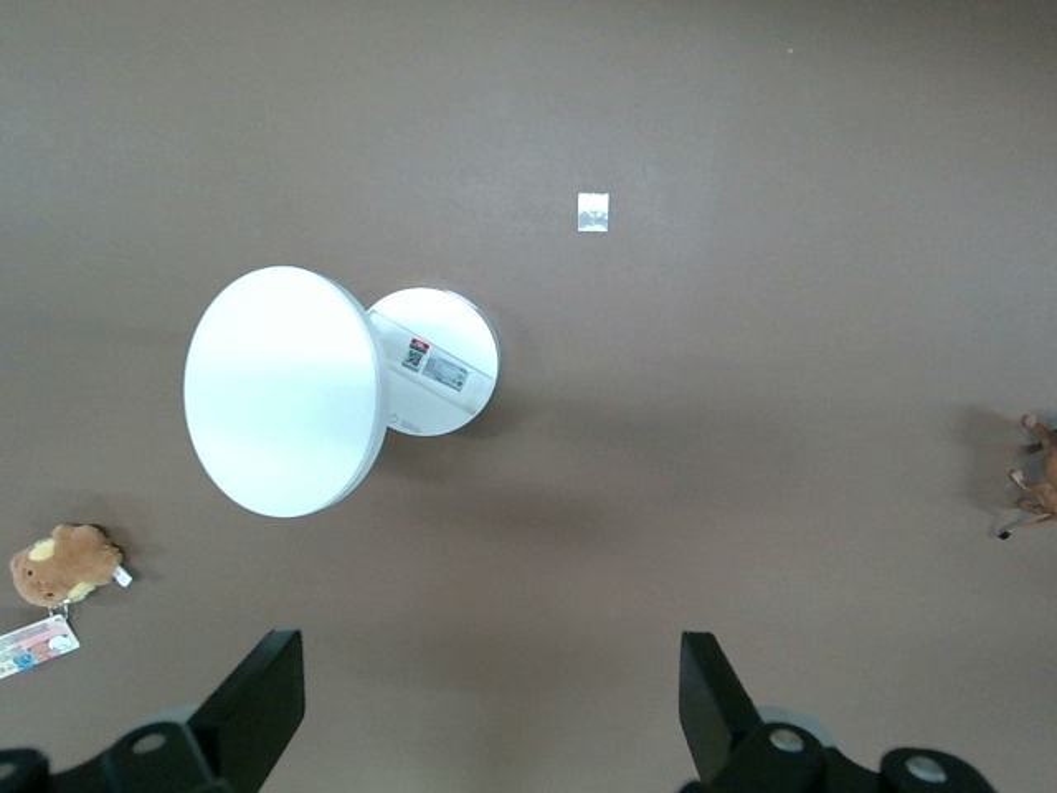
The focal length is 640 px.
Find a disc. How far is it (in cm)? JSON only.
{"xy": [331, 389], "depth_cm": 28.3}
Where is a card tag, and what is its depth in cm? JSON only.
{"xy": [37, 645], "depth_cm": 58.4}
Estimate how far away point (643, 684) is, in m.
0.590
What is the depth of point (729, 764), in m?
0.100
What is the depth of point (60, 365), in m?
0.538
